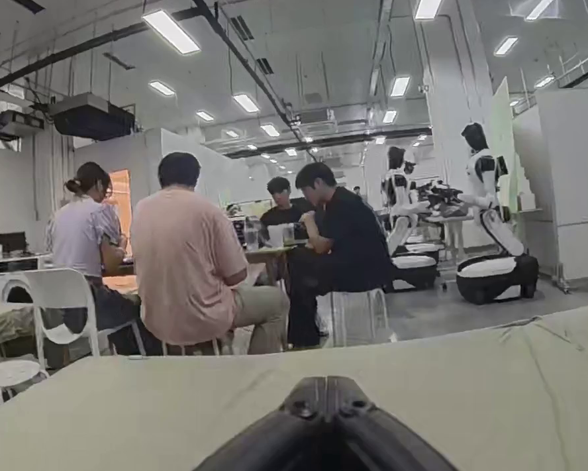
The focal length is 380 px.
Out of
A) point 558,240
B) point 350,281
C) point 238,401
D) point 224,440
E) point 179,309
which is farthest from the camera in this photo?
point 558,240

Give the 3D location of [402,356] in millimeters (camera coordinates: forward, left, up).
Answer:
(1000, -302, -344)

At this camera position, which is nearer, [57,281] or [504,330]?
[504,330]

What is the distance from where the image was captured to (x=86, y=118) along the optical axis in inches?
237.82

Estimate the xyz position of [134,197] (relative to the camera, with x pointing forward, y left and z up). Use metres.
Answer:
(6.820, 3.068, 0.712)

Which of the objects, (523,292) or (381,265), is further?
(523,292)

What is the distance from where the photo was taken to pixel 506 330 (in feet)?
3.356

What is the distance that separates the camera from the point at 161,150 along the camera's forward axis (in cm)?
674.5

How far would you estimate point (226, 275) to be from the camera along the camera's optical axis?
164.8 centimetres

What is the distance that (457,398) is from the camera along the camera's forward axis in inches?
27.68

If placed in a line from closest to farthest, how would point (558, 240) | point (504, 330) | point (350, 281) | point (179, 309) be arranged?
1. point (504, 330)
2. point (179, 309)
3. point (350, 281)
4. point (558, 240)

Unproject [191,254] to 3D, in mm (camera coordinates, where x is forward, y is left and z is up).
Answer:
(1546, 428, -79)

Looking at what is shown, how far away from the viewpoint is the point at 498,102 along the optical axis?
3523 millimetres

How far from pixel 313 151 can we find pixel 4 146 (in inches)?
260.33

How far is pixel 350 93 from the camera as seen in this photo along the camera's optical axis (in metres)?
8.631

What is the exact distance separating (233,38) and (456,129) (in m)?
3.909

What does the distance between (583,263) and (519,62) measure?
18.058ft

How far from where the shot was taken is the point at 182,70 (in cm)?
724.0

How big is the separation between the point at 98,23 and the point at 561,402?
7568mm

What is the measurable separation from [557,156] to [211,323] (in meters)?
3.021

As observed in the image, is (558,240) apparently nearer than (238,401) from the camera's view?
No

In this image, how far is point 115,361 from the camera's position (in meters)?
1.194

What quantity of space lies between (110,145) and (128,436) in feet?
24.301
